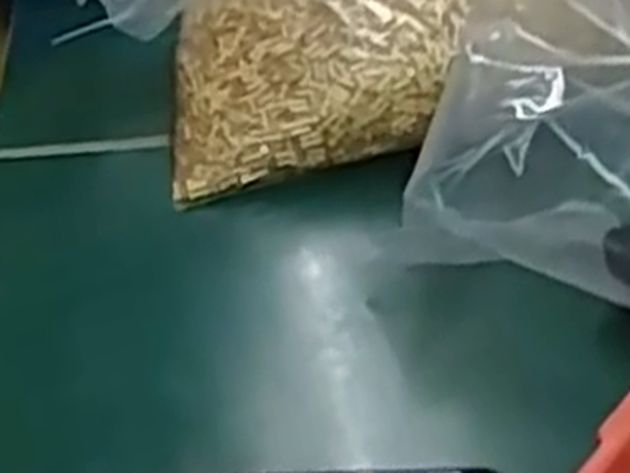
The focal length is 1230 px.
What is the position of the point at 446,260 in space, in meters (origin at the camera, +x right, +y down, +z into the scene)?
(0.059, 0.011, 0.552)

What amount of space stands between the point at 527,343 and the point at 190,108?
221mm

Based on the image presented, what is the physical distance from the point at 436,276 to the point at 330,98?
127 mm

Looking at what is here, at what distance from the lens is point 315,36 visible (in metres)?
0.65

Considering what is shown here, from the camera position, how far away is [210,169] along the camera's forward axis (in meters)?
0.63

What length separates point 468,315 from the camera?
56.2 centimetres

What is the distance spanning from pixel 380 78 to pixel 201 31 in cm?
10.9

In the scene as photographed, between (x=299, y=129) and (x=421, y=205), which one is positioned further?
(x=299, y=129)

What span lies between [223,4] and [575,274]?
0.830 feet

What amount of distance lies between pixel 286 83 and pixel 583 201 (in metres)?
0.16

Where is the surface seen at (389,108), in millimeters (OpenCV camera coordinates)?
(39, -67, 641)

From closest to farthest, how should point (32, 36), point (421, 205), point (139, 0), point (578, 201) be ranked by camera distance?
point (421, 205), point (578, 201), point (139, 0), point (32, 36)

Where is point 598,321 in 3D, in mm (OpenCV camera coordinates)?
(127, 38, 551)

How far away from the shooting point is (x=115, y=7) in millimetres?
739

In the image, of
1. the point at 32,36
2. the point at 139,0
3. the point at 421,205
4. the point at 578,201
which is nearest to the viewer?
the point at 421,205

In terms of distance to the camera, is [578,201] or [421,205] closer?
[421,205]

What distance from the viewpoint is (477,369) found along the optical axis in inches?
22.47

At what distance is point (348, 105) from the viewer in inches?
25.03

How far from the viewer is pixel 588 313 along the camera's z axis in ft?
1.81

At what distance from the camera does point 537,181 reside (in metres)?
0.61

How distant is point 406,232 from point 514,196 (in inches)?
3.55

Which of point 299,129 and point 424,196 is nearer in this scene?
point 424,196

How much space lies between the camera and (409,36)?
2.117 ft
